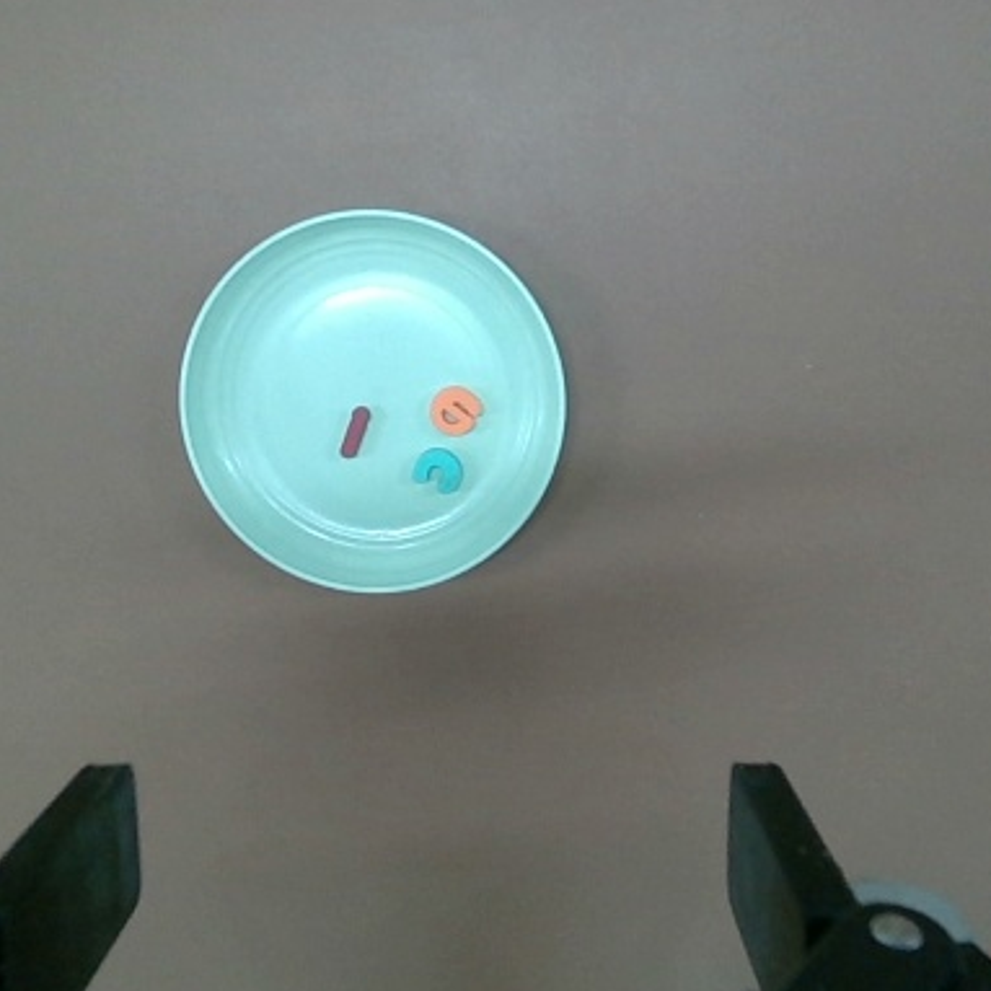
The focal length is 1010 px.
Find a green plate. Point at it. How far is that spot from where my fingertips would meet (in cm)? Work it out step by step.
Where the fingertips would meet: at (436, 786), depth ≈ 16.4 cm
Green plate: at (373, 311), depth ≈ 52.5 cm
Forward = object depth − fingertip depth = 52.5 − 16.4 = 36.1 cm
Right of the fingertips ≈ -5.5 cm
Down from the fingertips ≈ -11.2 cm
Straight-line distance = √(forward² + right² + down²) = √(36.1² + (-5.5)² + (-11.2)²) = 38.2 cm
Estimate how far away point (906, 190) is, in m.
0.520
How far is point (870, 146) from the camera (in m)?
0.517
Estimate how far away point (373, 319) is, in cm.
52.5
